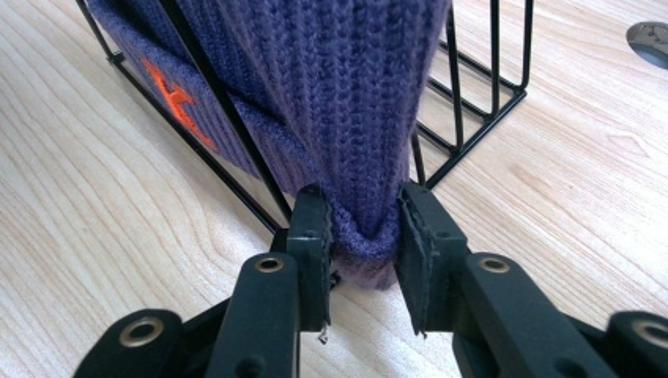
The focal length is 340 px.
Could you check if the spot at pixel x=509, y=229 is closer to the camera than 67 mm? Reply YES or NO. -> NO
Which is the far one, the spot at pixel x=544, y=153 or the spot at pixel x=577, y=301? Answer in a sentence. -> The spot at pixel x=544, y=153 is the farther one.
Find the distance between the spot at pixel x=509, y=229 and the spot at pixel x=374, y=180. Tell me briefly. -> Roughly 107 mm in a straight line.
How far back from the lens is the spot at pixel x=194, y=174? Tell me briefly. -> Looks like 171 mm.
